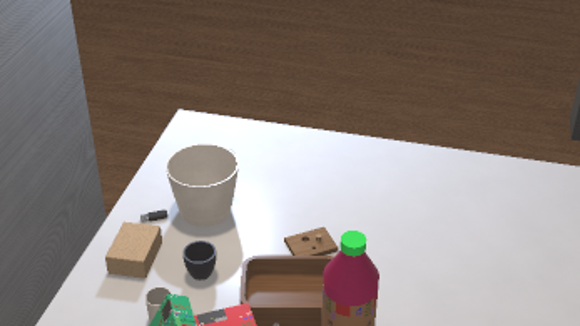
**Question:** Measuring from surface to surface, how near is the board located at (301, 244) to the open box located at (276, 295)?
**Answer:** approximately 19 mm

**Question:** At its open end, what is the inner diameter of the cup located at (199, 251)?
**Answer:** approximately 41 mm

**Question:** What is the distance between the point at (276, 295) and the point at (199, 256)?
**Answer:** approximately 129 mm

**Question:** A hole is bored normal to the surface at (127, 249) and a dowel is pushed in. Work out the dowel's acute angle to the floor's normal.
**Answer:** approximately 1°

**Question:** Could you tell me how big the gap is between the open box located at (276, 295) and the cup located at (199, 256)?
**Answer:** approximately 39 mm

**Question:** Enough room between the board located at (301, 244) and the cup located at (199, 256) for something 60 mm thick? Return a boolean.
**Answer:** true

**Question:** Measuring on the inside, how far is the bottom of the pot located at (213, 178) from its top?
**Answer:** approximately 83 mm

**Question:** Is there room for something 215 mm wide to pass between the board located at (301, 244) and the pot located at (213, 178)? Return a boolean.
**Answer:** false

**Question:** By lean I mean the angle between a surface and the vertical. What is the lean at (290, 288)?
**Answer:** approximately 90°

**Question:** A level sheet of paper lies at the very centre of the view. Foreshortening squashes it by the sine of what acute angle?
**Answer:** approximately 37°

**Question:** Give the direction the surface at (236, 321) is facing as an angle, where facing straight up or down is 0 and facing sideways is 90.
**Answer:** approximately 1°

